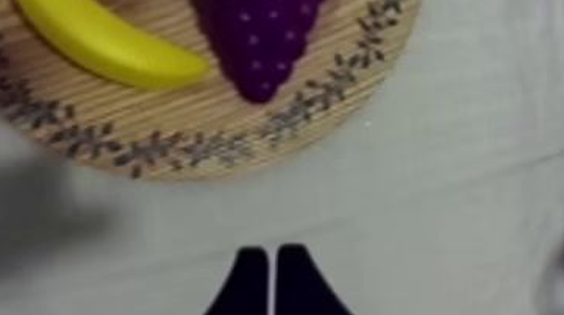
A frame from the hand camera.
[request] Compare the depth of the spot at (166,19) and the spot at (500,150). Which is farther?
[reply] the spot at (500,150)
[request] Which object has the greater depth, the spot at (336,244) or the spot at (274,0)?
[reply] the spot at (336,244)
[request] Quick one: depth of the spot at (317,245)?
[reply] 39.8 centimeters
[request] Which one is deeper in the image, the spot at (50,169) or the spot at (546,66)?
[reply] the spot at (546,66)
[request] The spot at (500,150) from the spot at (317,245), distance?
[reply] 16.0 centimeters
